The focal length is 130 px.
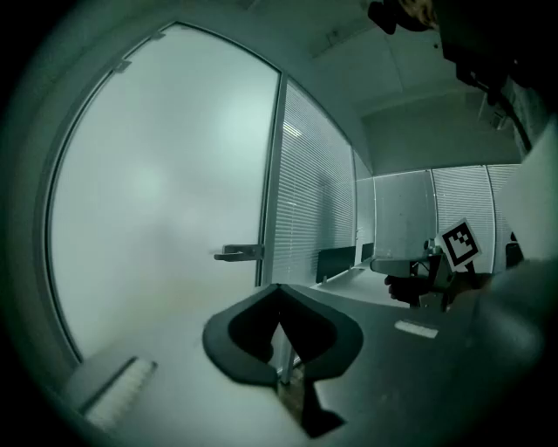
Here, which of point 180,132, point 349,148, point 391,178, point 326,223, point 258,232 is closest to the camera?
point 180,132

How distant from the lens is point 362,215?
153.7 cm

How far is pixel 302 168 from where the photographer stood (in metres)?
0.756

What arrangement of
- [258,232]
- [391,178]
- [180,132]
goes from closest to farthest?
[180,132] → [258,232] → [391,178]

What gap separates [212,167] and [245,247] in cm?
33.7

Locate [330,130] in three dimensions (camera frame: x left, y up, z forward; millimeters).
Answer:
(-475, 844, 1040)

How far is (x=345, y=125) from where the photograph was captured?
49.61 inches

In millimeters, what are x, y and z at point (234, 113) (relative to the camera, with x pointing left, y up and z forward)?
(201, 486, 477)

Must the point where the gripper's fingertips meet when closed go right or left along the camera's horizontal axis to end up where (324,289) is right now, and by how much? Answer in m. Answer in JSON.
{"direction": "right", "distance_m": 0.280}

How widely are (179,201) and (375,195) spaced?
2.739 meters

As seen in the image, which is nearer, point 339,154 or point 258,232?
point 258,232

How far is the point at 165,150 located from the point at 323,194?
3.017 feet

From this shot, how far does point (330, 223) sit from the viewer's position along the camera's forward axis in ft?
3.218

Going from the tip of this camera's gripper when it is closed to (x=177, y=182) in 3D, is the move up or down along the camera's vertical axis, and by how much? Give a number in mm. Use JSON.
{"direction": "up", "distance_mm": 182}

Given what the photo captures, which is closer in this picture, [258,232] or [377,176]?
[258,232]

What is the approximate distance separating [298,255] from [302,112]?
38.13 inches

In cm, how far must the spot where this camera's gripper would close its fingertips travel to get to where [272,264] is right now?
52.0

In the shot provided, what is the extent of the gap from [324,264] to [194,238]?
78.6 cm

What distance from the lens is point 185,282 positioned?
37.6cm

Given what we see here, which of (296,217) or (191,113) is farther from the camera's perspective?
(296,217)

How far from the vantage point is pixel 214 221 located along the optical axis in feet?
1.495

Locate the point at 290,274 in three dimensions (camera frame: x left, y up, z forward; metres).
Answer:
(-0.061, -0.297, 0.700)

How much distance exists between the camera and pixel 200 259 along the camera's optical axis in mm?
418

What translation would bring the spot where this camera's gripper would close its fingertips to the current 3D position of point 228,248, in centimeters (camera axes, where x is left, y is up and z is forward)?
(20.3, -5.1, 37.0)

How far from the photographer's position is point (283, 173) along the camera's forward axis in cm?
65.6

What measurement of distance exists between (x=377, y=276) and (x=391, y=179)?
6.245ft

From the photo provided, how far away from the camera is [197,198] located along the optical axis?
410 millimetres
